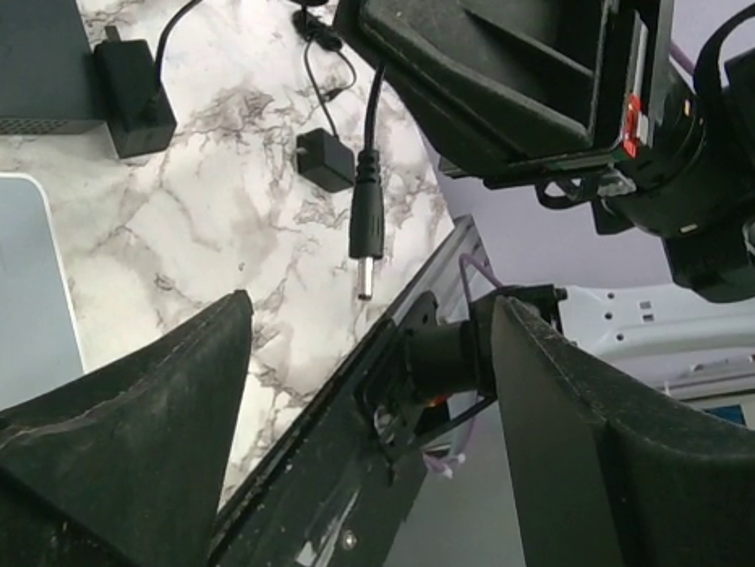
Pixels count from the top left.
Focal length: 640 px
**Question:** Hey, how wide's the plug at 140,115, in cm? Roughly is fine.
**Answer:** 3 centimeters

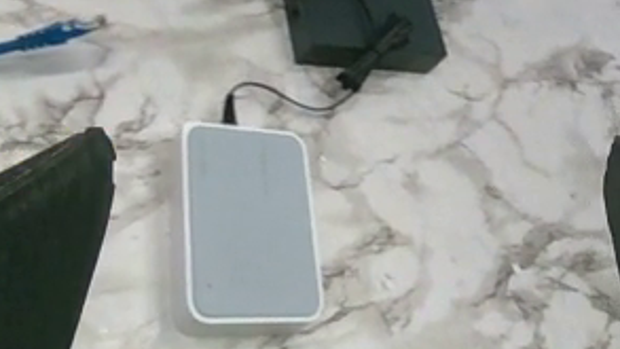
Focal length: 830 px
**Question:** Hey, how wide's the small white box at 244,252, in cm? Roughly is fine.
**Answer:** 7 centimeters

